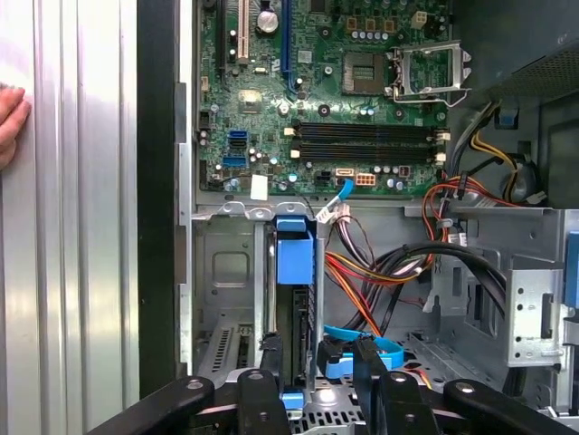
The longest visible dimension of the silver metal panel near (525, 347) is 6.0 centimeters.
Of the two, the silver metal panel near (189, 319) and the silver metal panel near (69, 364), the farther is the silver metal panel near (69, 364).
